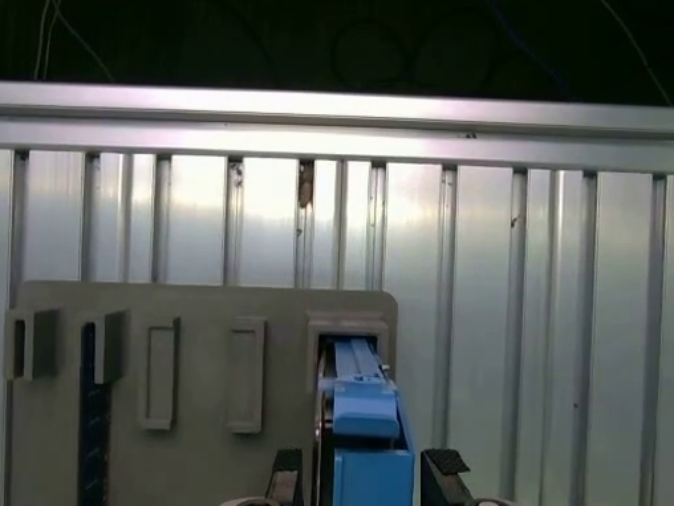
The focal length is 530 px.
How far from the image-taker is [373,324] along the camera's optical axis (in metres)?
0.259

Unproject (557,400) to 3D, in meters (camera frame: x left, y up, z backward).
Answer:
(-0.125, -0.083, -0.296)

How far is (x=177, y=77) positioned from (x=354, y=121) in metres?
0.944

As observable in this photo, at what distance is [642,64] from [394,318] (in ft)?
3.779

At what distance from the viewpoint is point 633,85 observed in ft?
3.752

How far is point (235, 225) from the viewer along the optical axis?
0.298m

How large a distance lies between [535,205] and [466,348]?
3.53 inches

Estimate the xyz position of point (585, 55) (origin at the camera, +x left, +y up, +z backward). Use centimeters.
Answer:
(-53.7, 42.7, -114.3)

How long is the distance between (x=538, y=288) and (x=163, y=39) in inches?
42.17

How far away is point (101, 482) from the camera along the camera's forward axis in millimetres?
274

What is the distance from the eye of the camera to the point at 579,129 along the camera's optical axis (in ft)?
0.975

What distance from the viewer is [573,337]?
0.297 m

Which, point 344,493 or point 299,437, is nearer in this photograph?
point 344,493

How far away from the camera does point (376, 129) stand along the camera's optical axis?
0.977ft

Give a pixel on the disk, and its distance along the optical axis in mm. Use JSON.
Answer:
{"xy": [369, 408], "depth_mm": 134}

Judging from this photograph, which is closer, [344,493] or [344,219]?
[344,493]

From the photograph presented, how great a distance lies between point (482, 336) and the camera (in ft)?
0.971

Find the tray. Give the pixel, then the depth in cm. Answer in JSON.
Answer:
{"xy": [197, 472], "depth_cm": 28.1}

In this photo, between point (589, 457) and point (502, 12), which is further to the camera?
point (502, 12)
